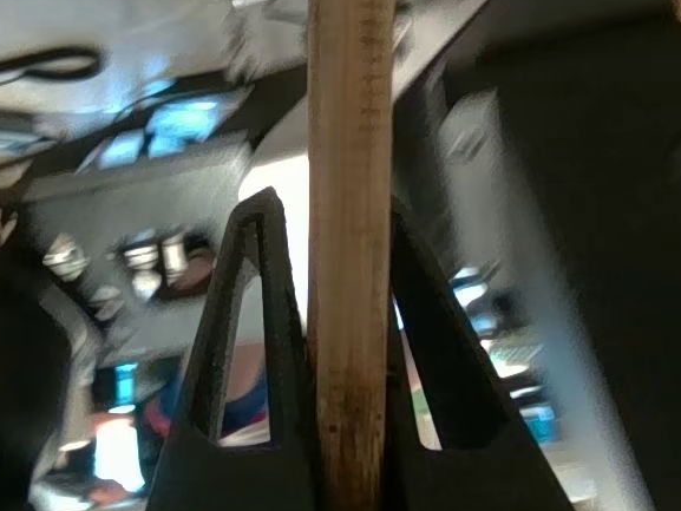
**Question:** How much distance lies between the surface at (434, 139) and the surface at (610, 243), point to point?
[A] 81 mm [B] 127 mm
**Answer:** A

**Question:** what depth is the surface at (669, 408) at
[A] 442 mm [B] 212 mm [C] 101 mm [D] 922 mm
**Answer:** B

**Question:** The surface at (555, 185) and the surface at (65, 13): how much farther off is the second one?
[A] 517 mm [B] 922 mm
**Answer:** B

